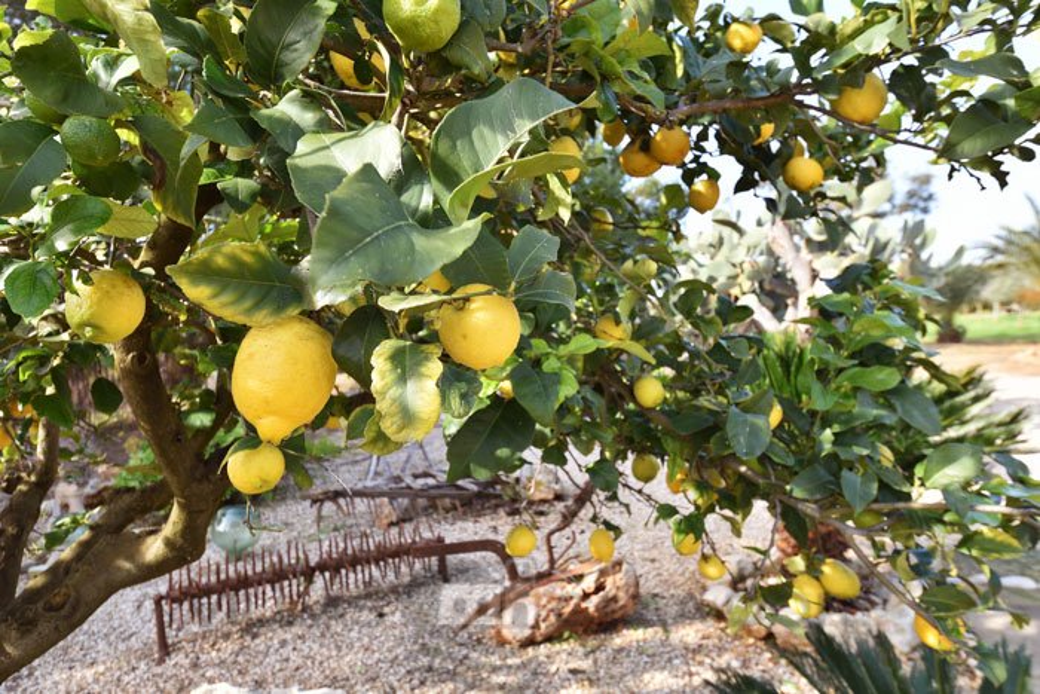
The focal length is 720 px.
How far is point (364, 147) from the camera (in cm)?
54.8
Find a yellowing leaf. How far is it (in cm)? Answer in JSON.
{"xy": [406, 388], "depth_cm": 54.5}
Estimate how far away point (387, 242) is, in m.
0.46
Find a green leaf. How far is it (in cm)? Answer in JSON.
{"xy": [378, 238], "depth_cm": 45.7}
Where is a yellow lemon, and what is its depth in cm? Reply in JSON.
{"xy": [283, 376], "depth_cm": 59.6}
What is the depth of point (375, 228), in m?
0.46
